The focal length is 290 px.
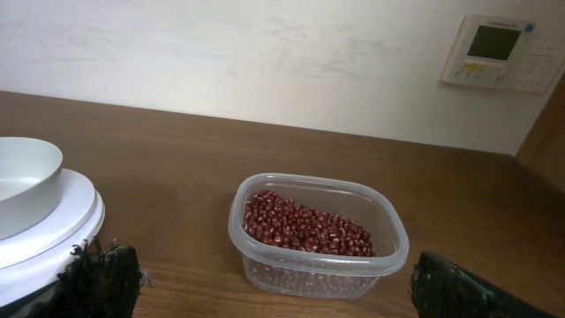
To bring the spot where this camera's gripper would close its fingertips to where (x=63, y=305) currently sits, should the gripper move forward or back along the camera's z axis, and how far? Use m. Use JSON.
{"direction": "back", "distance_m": 0.032}

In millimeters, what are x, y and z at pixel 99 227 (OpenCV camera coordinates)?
(-189, 72, 297)

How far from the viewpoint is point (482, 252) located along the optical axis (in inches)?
14.05

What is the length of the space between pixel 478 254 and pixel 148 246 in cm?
38.9

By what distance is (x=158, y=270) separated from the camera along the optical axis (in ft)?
0.906

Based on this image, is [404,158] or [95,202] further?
[404,158]

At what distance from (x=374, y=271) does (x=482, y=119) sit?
55.1 cm

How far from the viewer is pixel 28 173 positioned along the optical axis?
0.976 feet

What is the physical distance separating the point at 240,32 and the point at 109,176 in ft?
1.134

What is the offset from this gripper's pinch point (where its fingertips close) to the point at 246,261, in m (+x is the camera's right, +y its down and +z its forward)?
(-0.029, 0.056, 0.158)

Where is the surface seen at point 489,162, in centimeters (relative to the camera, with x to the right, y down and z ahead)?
(43.5, 1.0, 59.0)

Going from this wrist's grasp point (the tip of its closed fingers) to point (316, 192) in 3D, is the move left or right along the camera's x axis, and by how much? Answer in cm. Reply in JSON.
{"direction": "right", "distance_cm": 4.1}

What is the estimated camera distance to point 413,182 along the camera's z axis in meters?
0.485

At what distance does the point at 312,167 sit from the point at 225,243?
22.2 cm

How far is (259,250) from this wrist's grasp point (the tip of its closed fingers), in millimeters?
134

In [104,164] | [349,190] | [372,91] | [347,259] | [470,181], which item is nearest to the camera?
[347,259]

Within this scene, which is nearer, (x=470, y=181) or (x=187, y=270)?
(x=187, y=270)

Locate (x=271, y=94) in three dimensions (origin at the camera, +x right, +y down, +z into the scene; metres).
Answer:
(-0.018, -0.135, 0.602)

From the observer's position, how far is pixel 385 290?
0.291 metres

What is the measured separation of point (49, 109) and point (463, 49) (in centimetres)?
80.2

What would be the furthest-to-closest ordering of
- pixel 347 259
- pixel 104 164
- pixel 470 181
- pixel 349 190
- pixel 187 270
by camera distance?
1. pixel 470 181
2. pixel 104 164
3. pixel 349 190
4. pixel 187 270
5. pixel 347 259

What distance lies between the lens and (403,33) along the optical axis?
0.534 meters

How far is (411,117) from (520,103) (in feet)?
0.715

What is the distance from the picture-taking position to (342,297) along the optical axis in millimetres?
268

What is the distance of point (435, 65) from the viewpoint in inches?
21.99

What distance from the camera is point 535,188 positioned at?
518mm
